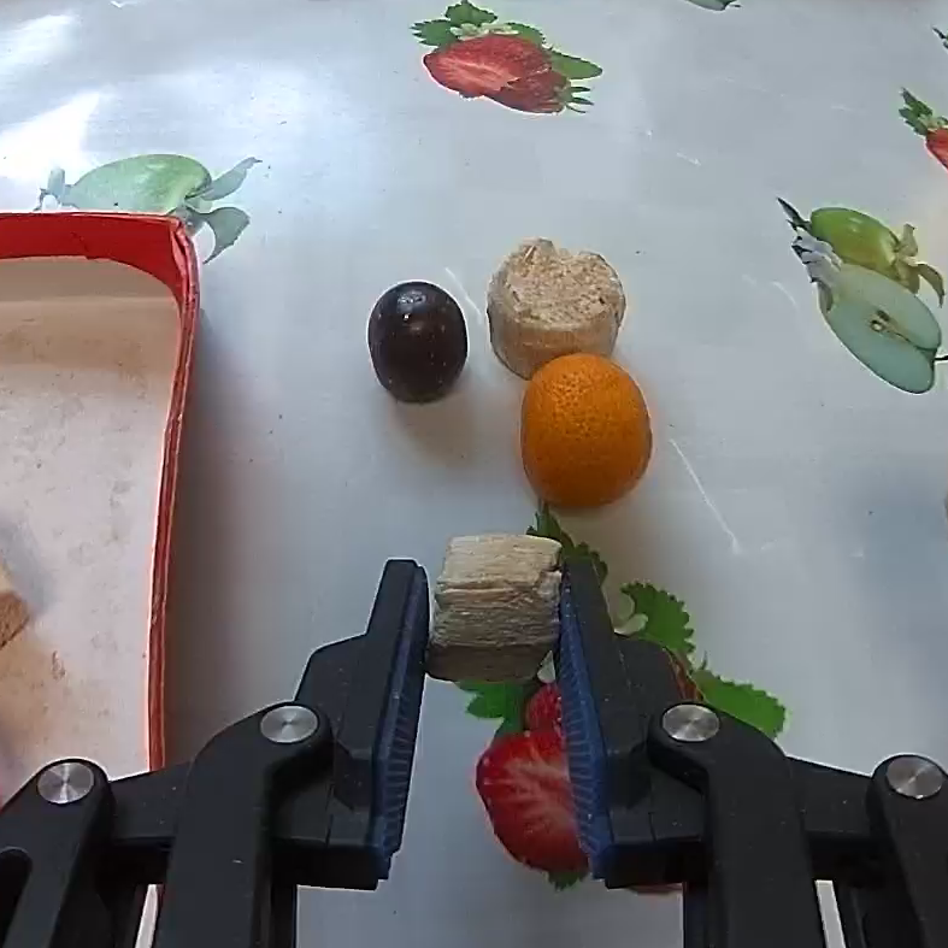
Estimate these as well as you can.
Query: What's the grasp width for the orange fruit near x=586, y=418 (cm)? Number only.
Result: 3.0
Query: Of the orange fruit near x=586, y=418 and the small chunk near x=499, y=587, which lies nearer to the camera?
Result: small chunk
